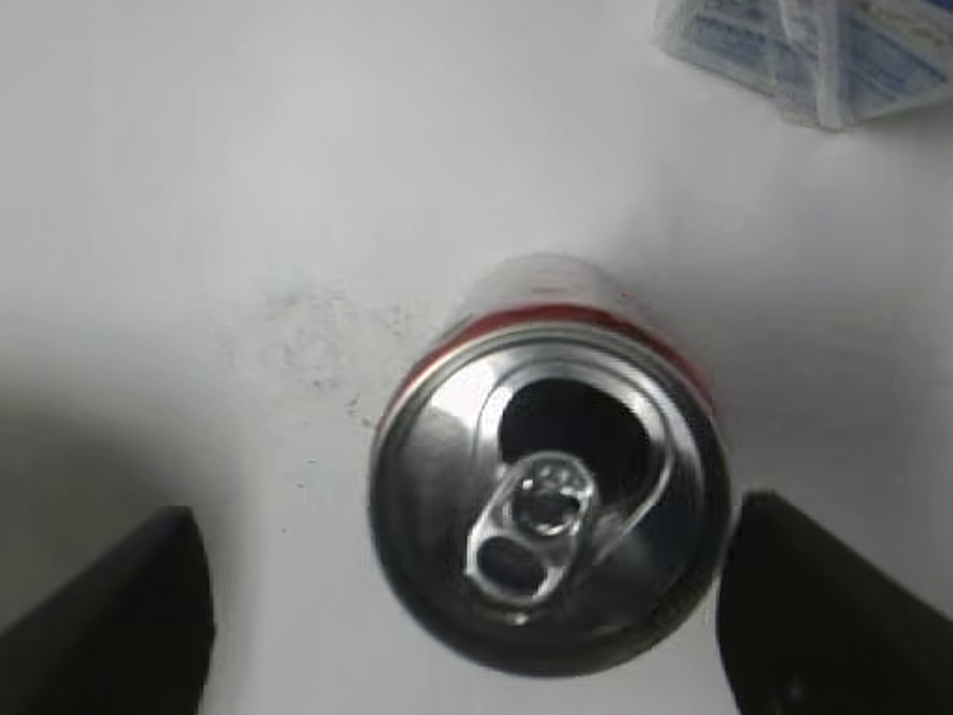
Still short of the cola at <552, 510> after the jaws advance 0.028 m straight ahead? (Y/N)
N

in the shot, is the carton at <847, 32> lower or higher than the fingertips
higher

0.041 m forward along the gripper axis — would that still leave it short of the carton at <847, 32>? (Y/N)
Y

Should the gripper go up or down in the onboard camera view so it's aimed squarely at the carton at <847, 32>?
up

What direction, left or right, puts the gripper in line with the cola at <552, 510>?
right

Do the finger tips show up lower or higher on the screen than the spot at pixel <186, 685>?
higher

